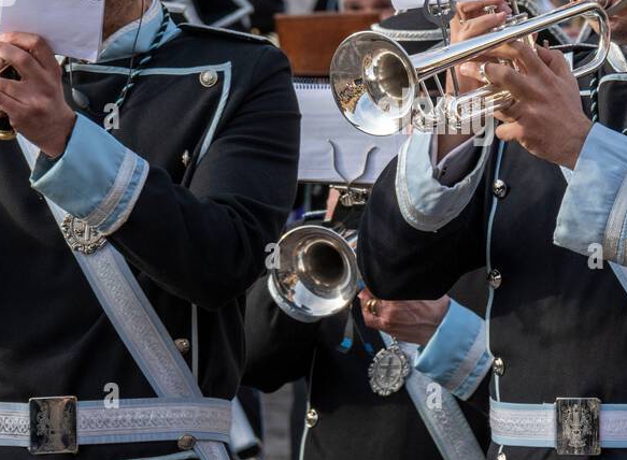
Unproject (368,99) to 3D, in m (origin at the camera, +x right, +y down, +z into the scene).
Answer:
(0.10, -0.24, 4.84)

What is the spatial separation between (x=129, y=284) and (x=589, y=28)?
1255 mm

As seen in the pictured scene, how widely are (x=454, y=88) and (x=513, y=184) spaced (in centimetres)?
31

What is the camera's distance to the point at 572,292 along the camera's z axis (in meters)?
4.75

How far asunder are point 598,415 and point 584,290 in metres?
0.22

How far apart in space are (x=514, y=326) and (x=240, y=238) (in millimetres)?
529

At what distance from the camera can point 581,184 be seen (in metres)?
4.51

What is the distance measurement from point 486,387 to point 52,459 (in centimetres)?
158

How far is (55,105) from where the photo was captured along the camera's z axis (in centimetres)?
471

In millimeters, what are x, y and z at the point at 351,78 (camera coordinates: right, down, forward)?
(68, -275, 4860)

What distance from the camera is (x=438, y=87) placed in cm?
488

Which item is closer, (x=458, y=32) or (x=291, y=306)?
(x=458, y=32)

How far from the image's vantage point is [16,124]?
186 inches

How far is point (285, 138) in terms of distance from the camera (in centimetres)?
518

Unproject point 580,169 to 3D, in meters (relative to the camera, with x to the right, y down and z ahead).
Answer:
(0.45, -0.10, 4.51)

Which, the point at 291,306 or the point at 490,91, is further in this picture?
the point at 291,306

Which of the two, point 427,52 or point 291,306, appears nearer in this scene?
point 427,52

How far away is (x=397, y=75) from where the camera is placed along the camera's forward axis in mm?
4813

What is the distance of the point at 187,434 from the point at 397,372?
1739 mm

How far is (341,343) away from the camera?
22.4 feet

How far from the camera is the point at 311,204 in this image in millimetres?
7622
